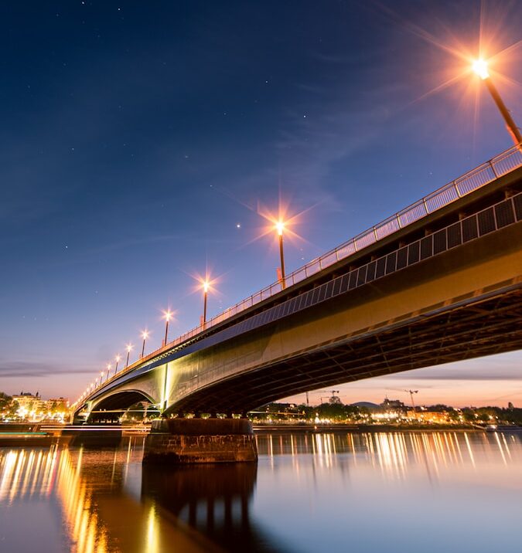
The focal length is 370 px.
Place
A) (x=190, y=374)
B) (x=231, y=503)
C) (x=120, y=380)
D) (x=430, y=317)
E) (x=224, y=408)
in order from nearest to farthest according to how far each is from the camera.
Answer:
1. (x=430, y=317)
2. (x=231, y=503)
3. (x=190, y=374)
4. (x=224, y=408)
5. (x=120, y=380)

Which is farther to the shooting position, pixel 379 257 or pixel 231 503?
pixel 231 503

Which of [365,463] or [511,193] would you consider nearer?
[511,193]

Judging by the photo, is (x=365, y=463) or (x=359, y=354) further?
(x=365, y=463)

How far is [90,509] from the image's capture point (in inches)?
869

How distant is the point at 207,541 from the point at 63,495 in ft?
49.9

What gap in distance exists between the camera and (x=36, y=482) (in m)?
31.6

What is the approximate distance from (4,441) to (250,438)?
175ft

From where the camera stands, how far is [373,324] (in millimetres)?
20250

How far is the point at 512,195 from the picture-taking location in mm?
15203

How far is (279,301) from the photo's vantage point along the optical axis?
1142 inches

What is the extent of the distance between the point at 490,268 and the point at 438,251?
7.43 feet

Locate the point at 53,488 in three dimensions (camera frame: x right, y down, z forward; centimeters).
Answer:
(-1628, 1667, 2889)

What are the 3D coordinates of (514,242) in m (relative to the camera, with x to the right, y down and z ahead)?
(10.13, -1.34, 14.69)

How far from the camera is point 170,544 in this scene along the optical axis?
1614 centimetres

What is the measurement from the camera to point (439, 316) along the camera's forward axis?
1948 cm

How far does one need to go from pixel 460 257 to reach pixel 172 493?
86.4ft

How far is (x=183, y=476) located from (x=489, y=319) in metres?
31.3

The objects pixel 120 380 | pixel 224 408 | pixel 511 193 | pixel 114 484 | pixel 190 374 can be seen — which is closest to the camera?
pixel 511 193

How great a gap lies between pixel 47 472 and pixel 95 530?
2601 cm

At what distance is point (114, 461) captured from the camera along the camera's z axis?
51219 millimetres

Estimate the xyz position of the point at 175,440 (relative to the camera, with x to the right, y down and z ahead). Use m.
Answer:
(-10.24, 19.61, 43.91)

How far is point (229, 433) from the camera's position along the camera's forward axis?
46.2 meters
